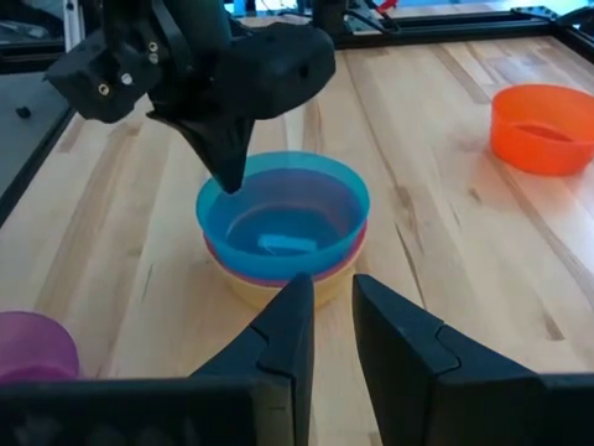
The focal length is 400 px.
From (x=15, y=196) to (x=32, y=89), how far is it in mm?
2512

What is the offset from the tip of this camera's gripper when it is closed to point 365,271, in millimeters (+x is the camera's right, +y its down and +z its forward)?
(41, 20, 208)

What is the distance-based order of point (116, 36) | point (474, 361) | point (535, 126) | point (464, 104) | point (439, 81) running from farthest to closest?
point (439, 81)
point (464, 104)
point (535, 126)
point (116, 36)
point (474, 361)

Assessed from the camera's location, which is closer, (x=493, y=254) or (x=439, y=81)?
(x=493, y=254)

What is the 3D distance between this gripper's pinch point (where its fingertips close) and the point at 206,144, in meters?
0.170

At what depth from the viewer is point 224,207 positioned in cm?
28.3

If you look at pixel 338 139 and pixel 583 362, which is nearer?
pixel 583 362

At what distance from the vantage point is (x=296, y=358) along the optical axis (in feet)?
0.206

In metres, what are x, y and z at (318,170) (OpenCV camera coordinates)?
(0.016, -0.038, 0.292)

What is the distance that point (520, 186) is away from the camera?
38.3cm

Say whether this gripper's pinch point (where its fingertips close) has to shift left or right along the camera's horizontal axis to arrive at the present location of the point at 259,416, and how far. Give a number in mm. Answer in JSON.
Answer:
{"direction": "left", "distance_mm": 17}

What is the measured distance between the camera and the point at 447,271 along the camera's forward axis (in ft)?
1.025

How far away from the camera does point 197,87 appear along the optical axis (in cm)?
23.5

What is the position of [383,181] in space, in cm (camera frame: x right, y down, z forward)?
(8.5, -4.1, 39.7)

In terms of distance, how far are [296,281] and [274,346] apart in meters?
0.033

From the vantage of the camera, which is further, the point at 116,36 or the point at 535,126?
the point at 535,126

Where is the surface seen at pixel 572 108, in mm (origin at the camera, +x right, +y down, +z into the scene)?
(300, -124, 428)

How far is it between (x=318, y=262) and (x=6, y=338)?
205mm

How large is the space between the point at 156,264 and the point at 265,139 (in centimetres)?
19.9

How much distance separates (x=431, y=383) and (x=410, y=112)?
474mm

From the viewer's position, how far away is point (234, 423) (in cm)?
3.5

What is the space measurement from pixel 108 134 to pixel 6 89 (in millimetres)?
2576

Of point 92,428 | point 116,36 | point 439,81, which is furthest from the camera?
point 439,81

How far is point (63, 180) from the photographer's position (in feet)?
1.381

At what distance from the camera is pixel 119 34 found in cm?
21.1

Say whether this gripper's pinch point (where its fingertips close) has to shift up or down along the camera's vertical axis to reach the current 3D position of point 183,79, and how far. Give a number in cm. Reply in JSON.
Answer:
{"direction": "up", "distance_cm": 10.0}

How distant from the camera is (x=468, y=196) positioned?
1.233 feet
